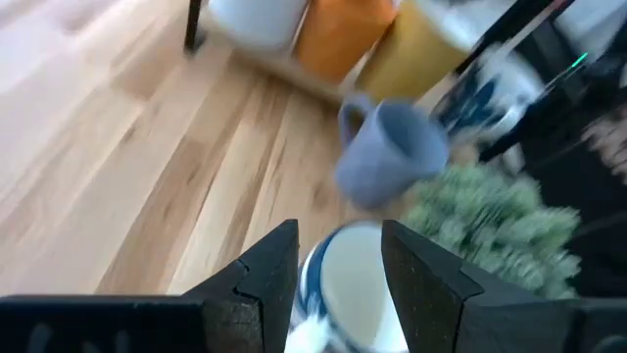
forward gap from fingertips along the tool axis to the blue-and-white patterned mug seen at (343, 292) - 5.6 cm
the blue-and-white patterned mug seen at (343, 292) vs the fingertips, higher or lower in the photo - lower
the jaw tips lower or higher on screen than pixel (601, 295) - higher
